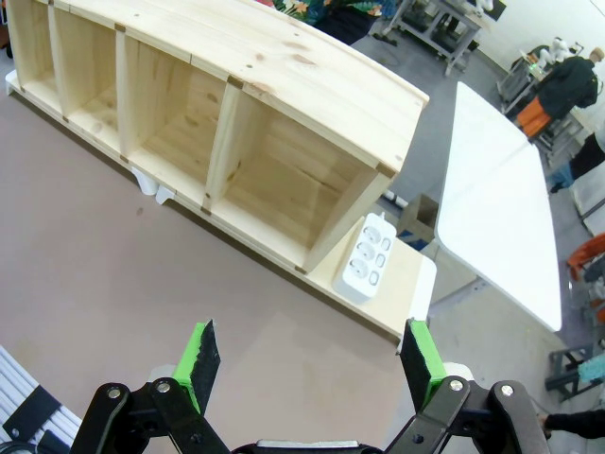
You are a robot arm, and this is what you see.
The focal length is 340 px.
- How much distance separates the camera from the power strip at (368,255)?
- 0.607 m
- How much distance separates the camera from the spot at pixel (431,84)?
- 3.477 m
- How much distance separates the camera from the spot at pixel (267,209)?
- 0.608 m
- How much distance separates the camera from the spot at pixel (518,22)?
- 3.957 m
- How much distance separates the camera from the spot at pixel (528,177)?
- 1.309 m
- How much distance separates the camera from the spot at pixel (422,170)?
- 2.560 m
